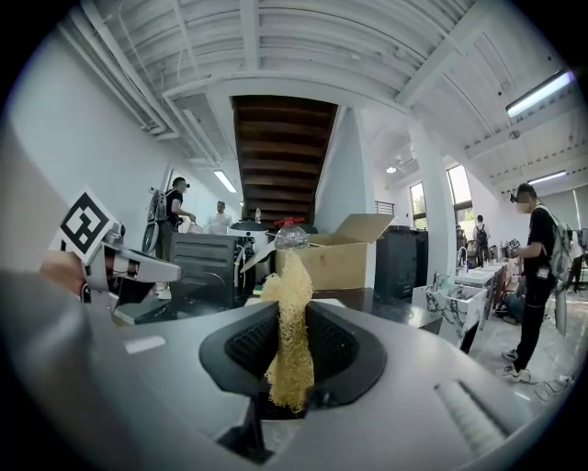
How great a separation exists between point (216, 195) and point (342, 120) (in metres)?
3.690

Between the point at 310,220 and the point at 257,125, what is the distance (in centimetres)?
187.7

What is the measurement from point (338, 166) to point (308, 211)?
110.4cm

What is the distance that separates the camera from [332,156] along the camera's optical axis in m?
1.865

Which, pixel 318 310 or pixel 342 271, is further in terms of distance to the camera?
pixel 342 271

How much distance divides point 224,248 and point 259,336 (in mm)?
894

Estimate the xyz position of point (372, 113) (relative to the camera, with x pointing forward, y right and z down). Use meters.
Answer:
(1.213, 0.911, -1.419)

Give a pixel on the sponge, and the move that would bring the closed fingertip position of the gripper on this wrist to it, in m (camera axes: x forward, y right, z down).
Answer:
[291, 336], offset (-0.013, 0.004, 0.027)

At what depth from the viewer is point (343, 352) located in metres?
0.060

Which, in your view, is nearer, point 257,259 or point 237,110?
point 257,259

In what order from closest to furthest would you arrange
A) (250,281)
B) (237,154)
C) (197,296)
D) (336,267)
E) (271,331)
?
(271,331) < (197,296) < (336,267) < (250,281) < (237,154)

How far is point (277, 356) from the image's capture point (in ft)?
0.304

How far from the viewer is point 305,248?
75.1cm

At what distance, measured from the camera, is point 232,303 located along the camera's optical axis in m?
0.506

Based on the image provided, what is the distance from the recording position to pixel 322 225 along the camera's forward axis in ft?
7.230

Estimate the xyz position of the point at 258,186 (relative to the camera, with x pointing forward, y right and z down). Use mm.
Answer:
(2219, -619, -788)

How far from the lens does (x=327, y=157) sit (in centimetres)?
190.2

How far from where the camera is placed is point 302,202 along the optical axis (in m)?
2.516
